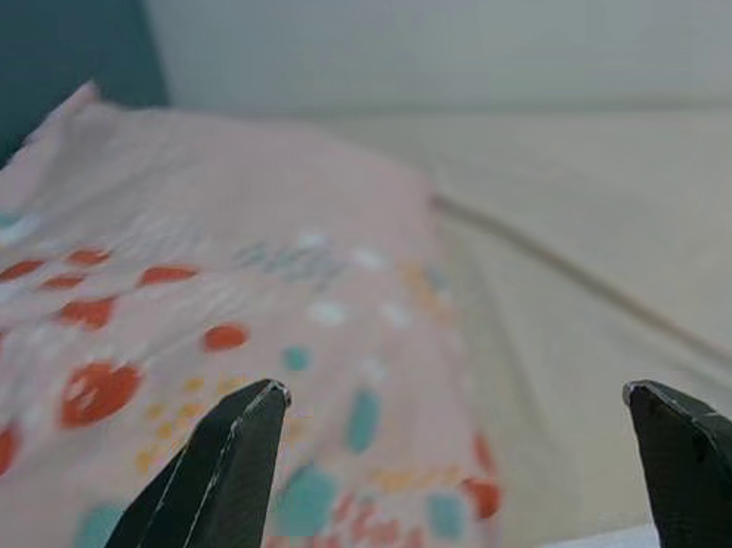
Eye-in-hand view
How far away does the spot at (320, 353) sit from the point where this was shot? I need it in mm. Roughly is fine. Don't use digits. two hundred eighty-one millimetres
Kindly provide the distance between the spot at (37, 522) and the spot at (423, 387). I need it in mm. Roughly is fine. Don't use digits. one hundred sixty-six millimetres
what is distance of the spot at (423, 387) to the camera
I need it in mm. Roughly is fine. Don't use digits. two hundred ninety-four millimetres
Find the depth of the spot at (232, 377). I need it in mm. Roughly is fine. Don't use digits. two hundred fifty-six millimetres
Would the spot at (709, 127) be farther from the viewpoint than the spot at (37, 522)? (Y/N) Y
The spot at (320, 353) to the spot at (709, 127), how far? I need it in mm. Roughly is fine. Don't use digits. eight hundred sixteen millimetres
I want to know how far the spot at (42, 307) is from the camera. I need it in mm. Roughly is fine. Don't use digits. two hundred eighty-four millimetres
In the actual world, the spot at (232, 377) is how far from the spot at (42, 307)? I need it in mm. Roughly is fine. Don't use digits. ninety-nine millimetres
